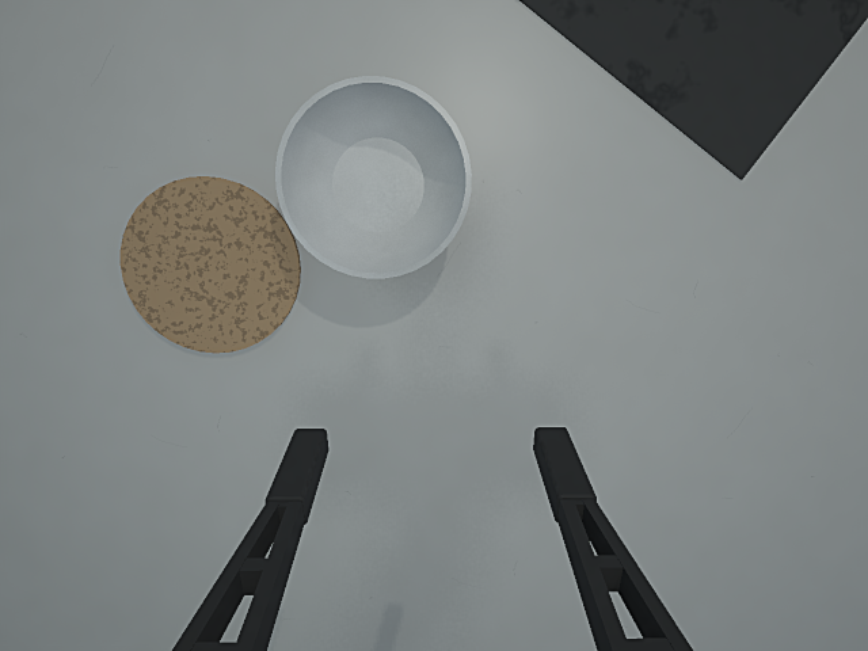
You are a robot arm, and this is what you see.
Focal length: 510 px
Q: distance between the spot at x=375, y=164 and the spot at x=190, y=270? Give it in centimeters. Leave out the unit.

12.2

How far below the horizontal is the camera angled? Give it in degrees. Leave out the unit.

79

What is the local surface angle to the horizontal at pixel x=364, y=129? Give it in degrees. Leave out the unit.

37

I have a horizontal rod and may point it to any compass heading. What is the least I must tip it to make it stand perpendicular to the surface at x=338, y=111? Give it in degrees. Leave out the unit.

32

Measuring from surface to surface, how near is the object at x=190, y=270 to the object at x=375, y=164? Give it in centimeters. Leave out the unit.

1.9

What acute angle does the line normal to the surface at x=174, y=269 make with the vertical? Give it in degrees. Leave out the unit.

0

